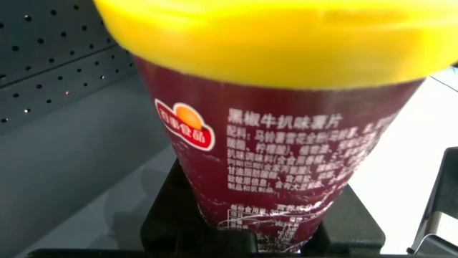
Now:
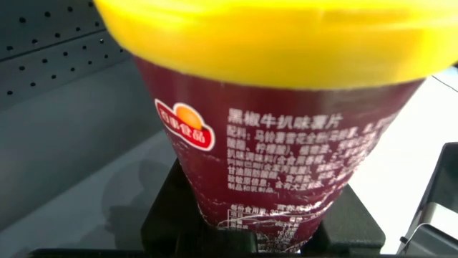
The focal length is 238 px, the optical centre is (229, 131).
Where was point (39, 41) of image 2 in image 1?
[33, 68]
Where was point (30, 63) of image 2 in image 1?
[24, 90]
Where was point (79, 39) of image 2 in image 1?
[74, 63]
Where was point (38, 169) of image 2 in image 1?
[34, 199]
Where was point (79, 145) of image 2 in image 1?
[75, 171]
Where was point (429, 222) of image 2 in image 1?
[435, 233]
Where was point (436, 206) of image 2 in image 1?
[441, 215]
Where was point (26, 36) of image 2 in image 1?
[19, 64]
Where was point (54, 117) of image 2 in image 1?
[49, 143]
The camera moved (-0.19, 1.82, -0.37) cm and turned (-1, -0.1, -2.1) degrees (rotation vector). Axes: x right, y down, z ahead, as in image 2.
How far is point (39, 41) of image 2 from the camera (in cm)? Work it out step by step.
Match in image 1: (33, 68)
Lens distortion: small
Corrected for the turn = (33, 68) rotated by (1, 0.1, 2.1) degrees = (35, 56)
Disparity in y = 56 - 41 = 15 px
Pixels from centre = 56 - 131 = -75 px
Depth = (focal length × move down - pixels from centre × move ahead) / disparity = (238 × 1.82 - (-75) × (-0.37)) / 15 = (433.16 - 27.75) / 15 = 405.41 / 15 = 27.0 cm
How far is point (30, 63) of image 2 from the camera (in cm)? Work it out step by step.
Match in image 1: (24, 90)
Lens distortion: small
Corrected for the turn = (24, 90) rotated by (1, 0.1, 2.1) degrees = (26, 78)
Disparity in y = 78 - 63 = 15 px
Pixels from centre = 78 - 131 = -53 px
Depth = (focal length × move down - pixels from centre × move ahead) / disparity = (238 × 1.82 - (-53) × (-0.37)) / 15 = (433.16 - 19.61) / 15 = 413.55 / 15 = 27.6 cm
